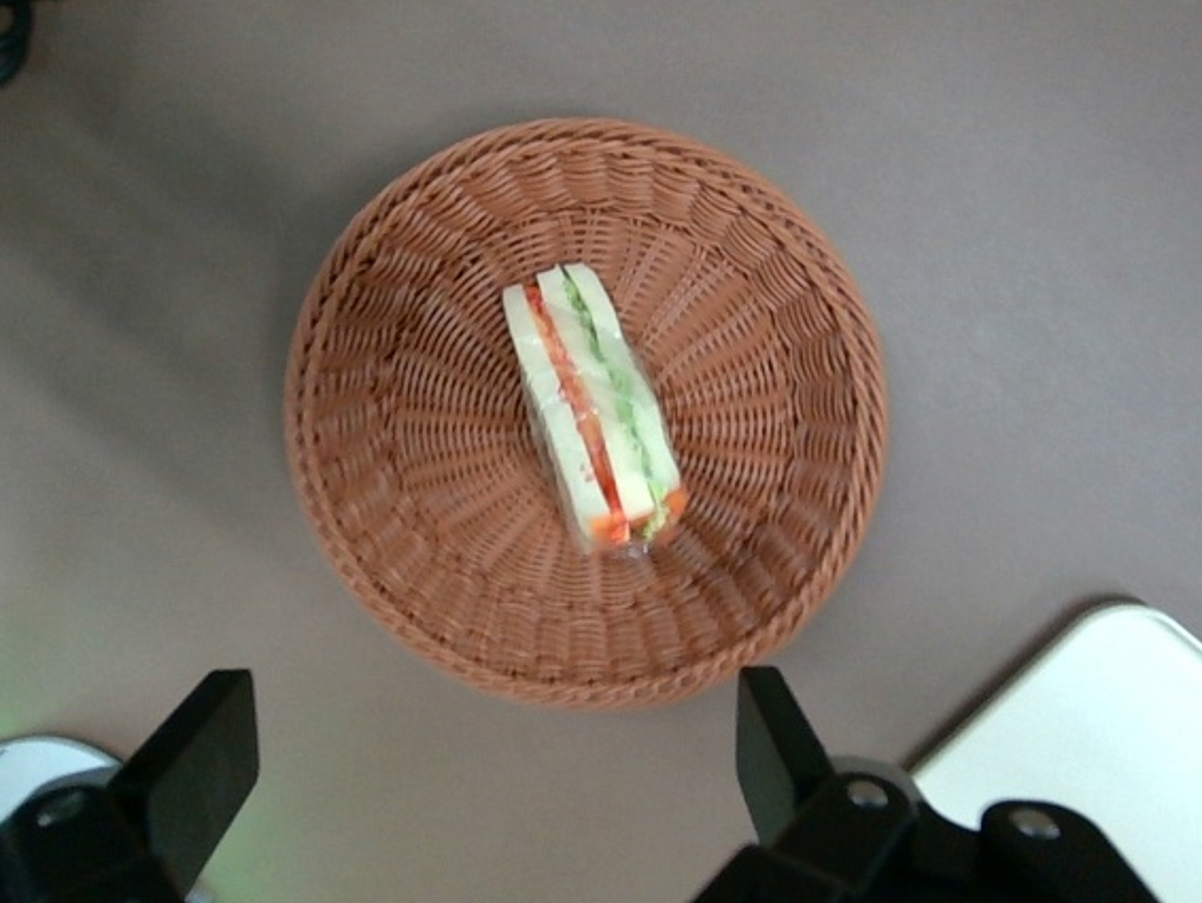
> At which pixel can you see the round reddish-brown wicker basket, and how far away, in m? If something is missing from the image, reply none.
x=423, y=525, 0.46m
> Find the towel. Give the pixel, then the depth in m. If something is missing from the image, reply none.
none
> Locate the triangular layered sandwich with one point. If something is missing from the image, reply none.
x=595, y=406
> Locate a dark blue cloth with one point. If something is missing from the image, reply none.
none
